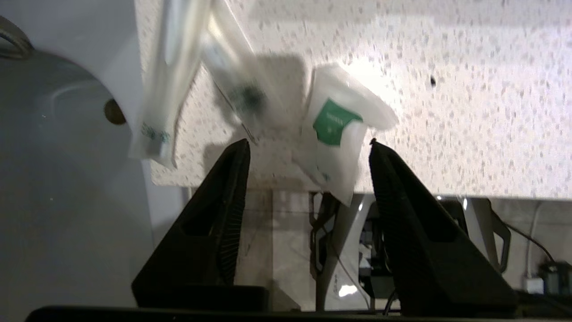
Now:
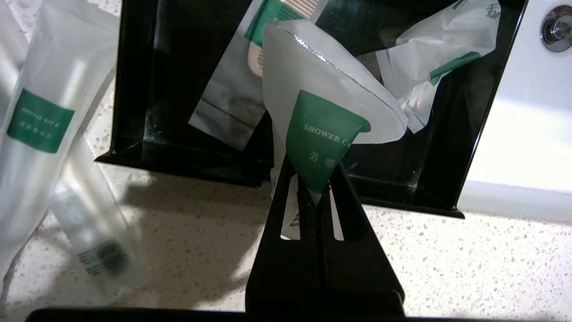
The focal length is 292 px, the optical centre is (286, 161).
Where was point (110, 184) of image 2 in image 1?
[244, 35]
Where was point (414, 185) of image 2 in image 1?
out of view
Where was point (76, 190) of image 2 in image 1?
[221, 42]
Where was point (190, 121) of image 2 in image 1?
out of view
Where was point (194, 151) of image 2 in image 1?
out of view
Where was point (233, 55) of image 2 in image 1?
out of view
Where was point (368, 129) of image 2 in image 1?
moved
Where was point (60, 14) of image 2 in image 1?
out of view
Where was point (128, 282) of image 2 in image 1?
[267, 127]
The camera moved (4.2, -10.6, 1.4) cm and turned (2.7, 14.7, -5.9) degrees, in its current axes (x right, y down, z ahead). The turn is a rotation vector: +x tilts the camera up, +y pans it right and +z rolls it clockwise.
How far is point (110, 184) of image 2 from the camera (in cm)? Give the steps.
Same point in image 1: (244, 35)
Lens distortion: small
Corrected for the turn = (244, 35) rotated by (-2.7, -14.7, 5.9) degrees = (178, 35)
Disparity in y = 35 - 184 = -149 px
Pixels from centre = 35 - 161 = -126 px
Depth = (focal length · move down - pixels from centre · move ahead) / disparity = (292 · (-10.6) - (-126) · 1.4) / (-149) = (-3095.2 - (-176.4)) / (-149) = -2918.8 / (-149) = 19.6 cm
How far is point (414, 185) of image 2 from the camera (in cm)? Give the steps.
Same point in image 1: out of view, so can't triangulate
Depth ≈ 21.6 cm
